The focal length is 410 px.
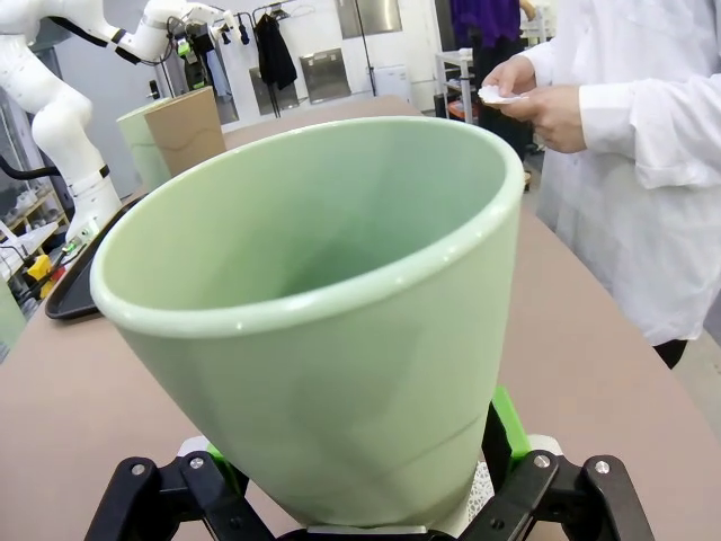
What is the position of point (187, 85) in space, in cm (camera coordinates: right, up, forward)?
(-173.7, 191.4, 340.5)

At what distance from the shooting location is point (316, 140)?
103 mm

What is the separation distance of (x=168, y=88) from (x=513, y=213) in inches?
170.37

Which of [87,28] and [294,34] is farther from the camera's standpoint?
[294,34]

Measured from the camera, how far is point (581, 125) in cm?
37.0

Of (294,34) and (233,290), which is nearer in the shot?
(233,290)

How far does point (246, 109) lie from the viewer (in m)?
3.754

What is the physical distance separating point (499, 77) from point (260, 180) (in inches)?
19.55

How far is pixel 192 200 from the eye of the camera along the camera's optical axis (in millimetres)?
94

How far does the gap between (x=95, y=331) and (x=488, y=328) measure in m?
0.393

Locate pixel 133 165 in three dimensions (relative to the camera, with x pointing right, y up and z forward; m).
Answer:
(-2.459, 1.234, 3.727)

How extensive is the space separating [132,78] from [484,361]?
14.496 feet

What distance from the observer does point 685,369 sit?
115.2 centimetres

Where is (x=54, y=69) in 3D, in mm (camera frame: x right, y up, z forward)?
(-3197, 2181, 2896)

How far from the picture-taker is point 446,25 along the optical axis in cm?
355.8

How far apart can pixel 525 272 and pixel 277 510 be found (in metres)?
0.235

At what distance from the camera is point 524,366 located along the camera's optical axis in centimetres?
22.4

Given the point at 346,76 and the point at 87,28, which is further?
the point at 346,76

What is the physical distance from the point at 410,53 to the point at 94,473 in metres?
4.272

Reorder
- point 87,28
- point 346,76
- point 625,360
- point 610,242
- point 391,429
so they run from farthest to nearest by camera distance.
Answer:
point 346,76 > point 87,28 > point 610,242 > point 625,360 > point 391,429

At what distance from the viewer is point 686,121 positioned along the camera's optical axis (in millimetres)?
304

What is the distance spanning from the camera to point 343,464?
0.237 ft

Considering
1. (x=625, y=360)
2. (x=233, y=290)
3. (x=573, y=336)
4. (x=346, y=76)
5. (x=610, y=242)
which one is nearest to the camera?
(x=233, y=290)
